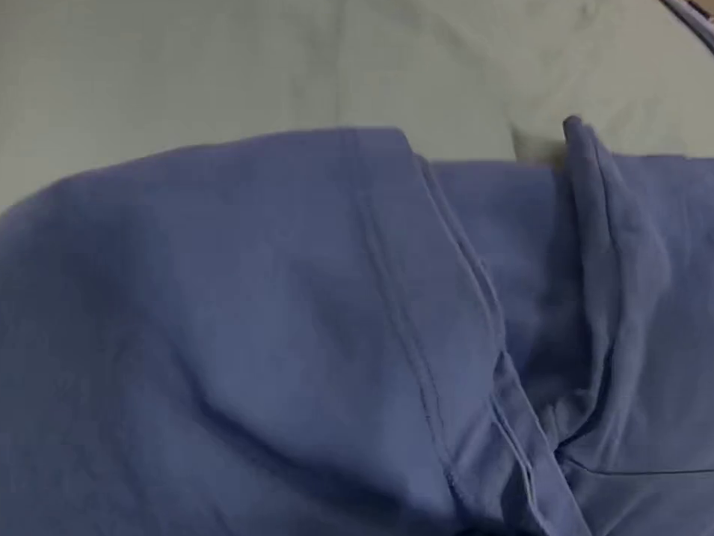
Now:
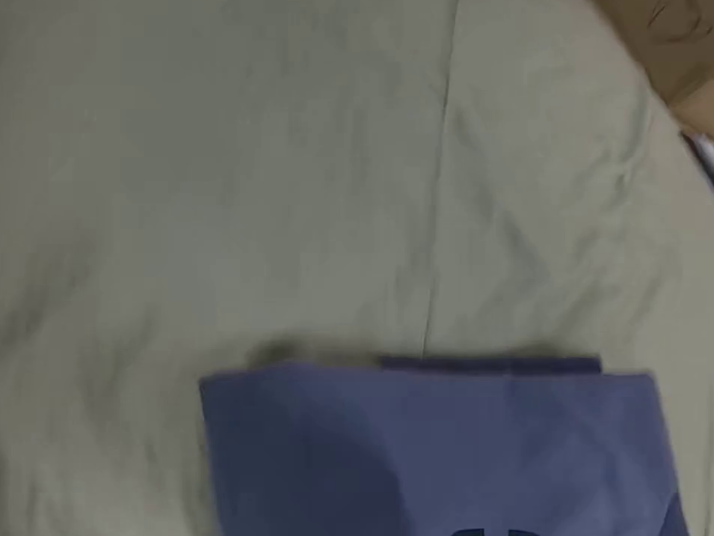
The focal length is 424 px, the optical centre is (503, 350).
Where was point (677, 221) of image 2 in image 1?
[662, 53]
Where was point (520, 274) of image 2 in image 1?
[470, 77]
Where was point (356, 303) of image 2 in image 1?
[233, 121]
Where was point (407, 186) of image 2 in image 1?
[306, 9]
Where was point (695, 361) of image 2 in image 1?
out of view
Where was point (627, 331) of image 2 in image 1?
[630, 141]
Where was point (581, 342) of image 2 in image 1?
hidden
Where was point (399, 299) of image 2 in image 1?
[295, 107]
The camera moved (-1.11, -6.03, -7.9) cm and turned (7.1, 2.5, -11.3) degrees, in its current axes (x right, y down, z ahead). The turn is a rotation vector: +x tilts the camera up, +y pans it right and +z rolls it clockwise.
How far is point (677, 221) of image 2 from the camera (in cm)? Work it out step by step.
Match in image 1: (662, 53)
Lens distortion: too large to triangulate
Depth ≈ 43.2 cm
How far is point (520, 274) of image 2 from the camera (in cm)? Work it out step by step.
Match in image 1: (470, 77)
Lens distortion: too large to triangulate
Depth ≈ 26.9 cm
